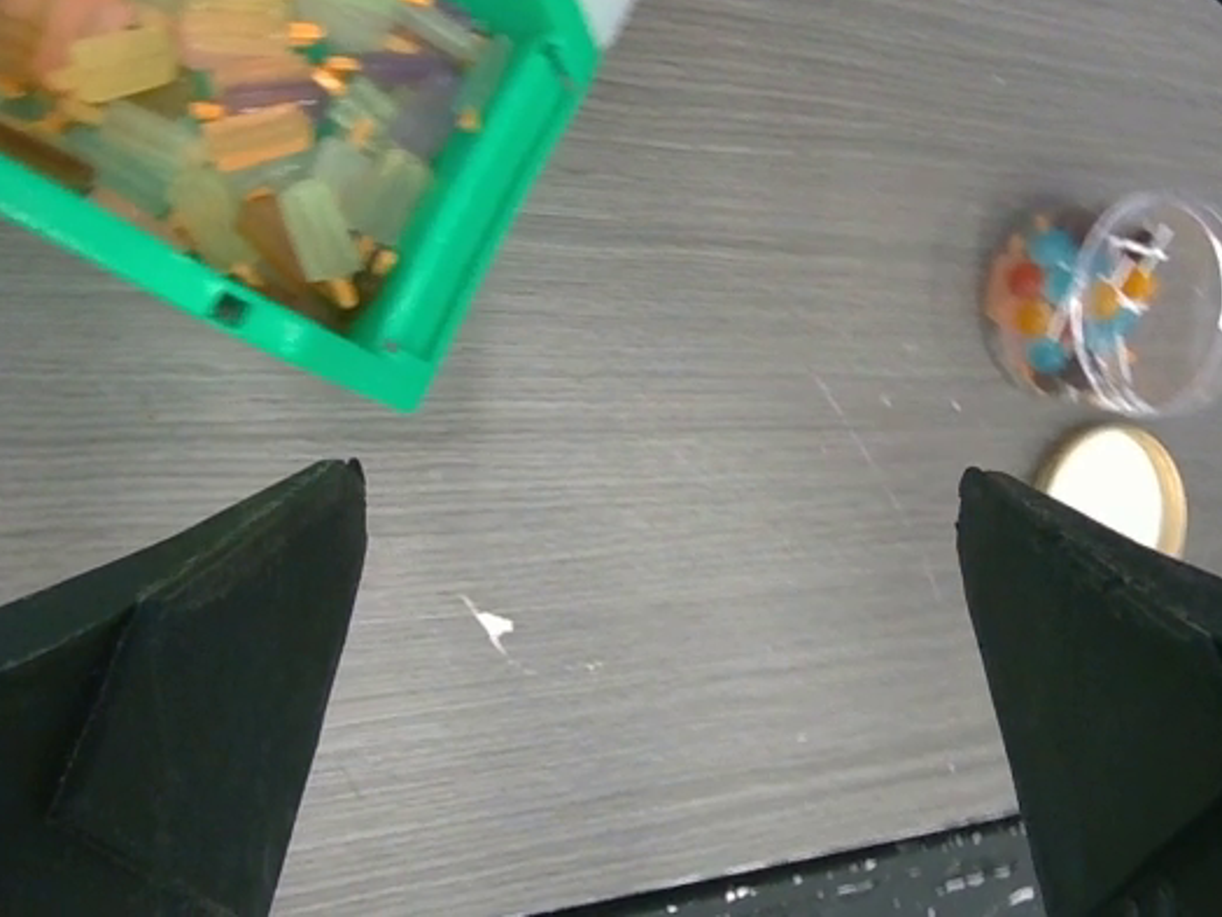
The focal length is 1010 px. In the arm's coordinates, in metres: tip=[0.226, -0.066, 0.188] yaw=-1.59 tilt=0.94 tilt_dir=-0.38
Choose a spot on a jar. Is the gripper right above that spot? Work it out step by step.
Jar: at (1125, 281)
Spot straight below the gripper: (416, 411)
Error right in the picture ~ 0.272 m
Error up in the picture ~ 0.046 m
Picture right, in the arm's axes = (cos(yaw), sin(yaw)) = (cos(-1.59), sin(-1.59)) = (-0.019, -1.000)
Picture up, in the arm's axes = (-sin(yaw), cos(yaw)) = (1.000, -0.019)
Move = error right * picture right + error up * picture up = 0.272 * (-0.019, -1.000) + 0.046 * (1.000, -0.019) = (0.041, -0.273) m
Target = tip + move = (0.226, -0.066) + (0.041, -0.273) = (0.267, -0.339) m
Length of the move = sqrt(0.041**2 + (-0.273)**2) = 0.276 m
Lined up (within 0.02 m)? 0.276 >= 0.02, so no
